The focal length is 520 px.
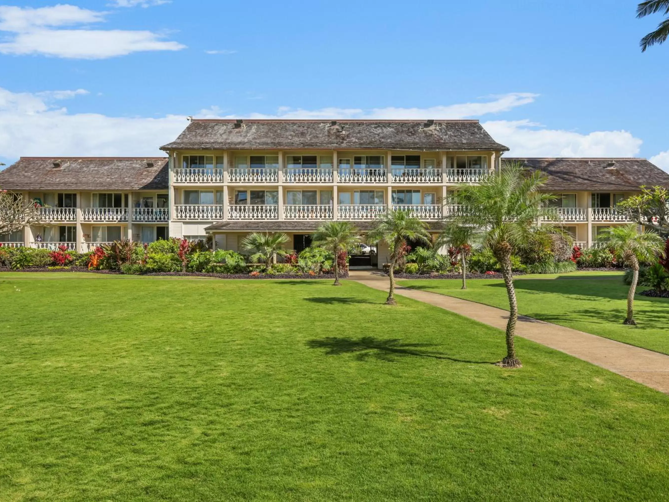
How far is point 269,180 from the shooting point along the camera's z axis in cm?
3641

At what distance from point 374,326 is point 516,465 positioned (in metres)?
7.87

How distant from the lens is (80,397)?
7405mm

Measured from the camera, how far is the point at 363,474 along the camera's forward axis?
513cm

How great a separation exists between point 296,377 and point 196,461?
3.18 metres

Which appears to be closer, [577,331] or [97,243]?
[577,331]

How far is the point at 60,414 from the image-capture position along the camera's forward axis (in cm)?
675

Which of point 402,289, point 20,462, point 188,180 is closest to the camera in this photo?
point 20,462

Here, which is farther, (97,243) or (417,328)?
(97,243)

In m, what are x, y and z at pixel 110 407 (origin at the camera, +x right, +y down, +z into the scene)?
(-3.05, 2.13, 7.00)

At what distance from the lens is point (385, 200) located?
36.9 metres

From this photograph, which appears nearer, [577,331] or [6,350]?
[6,350]

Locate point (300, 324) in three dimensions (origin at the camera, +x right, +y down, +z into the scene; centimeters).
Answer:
(-87, 189, 1332)

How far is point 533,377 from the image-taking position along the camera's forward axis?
27.6 ft

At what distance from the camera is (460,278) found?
96.6 feet

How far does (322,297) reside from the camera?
19215 millimetres

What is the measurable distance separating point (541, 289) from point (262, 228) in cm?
1844

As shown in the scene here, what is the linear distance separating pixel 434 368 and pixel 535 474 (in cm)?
385

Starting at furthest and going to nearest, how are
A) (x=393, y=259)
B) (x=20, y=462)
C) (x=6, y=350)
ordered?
(x=393, y=259), (x=6, y=350), (x=20, y=462)

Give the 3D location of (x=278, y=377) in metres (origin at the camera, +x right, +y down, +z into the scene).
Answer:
(-0.91, 2.06, 8.44)

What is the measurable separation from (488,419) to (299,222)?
2976 cm

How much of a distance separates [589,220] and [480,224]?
34.0 metres

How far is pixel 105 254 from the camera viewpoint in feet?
110
